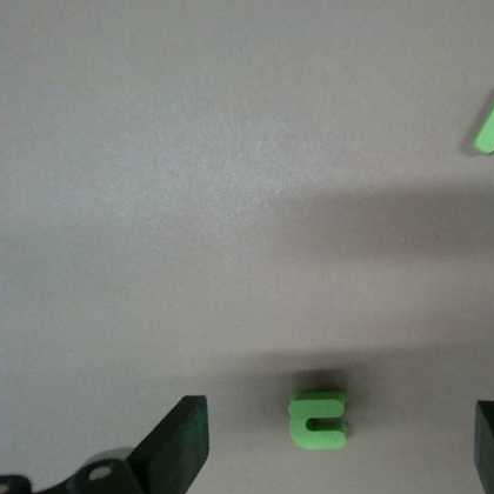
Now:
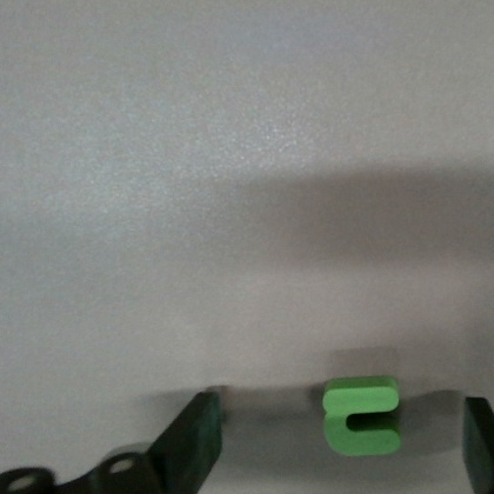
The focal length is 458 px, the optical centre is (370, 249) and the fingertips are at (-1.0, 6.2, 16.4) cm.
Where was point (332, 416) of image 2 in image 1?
[295, 419]
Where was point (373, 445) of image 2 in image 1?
[325, 441]
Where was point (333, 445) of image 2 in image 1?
[295, 440]
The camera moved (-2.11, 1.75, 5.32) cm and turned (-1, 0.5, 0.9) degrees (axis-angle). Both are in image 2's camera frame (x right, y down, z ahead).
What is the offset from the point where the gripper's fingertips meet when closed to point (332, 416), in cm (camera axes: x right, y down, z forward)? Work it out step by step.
Match in image 1: (295, 419)
Lens distortion: small
Corrected for the turn = (295, 419) rotated by (1, -0.5, -0.9) degrees = (294, 411)
Shift in x = 294 - 332 = -38 px
Pixels from centre = 294 - 370 = -76 px
Depth = (focal length · move right - pixels from centre · move ahead) / shift = (458 · (-2.11) - (-76) · 5.32) / (-38) = (-966.38 - (-404.32)) / (-38) = -562.06 / (-38) = 14.8 cm
Right of the camera = (x - centre x) · depth / focal length = (332 - 370) · 14.8 / 458 = -1.2 cm
Down from the camera = (y - centre y) · depth / focal length = (416 - 249) · 14.8 / 458 = 5.4 cm
From the fingertips = (right, down, depth) - fingertips = (-1.2, 5.4, 14.8) - (-1.0, 6.2, 16.4) = (-0.2, -0.8, -1.6) cm
Between the fingers? yes
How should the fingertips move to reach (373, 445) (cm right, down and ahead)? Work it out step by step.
Match in image 1: (325, 441)
Lens distortion: small
Corrected for the turn = (325, 441) rotated by (1, -0.5, -0.9) degrees = (324, 433)
Shift in x = 324 - 373 = -49 px
Pixels from centre = 324 - 370 = -46 px
Depth = (focal length · move right - pixels from centre · move ahead) / shift = (458 · (-2.11) - (-46) · 5.32) / (-49) = (-966.38 - (-244.72)) / (-49) = -721.66 / (-49) = 14.7 cm
Right of the camera = (x - centre x) · depth / focal length = (373 - 370) · 14.7 / 458 = 0.1 cm
Down from the camera = (y - centre y) · depth / focal length = (445 - 249) · 14.7 / 458 = 6.3 cm
From the fingertips = (right, down, depth) - fingertips = (0.1, 6.3, 14.7) - (-1.0, 6.2, 16.4) = (1.1, 0.1, -1.7) cm
Between the fingers? yes
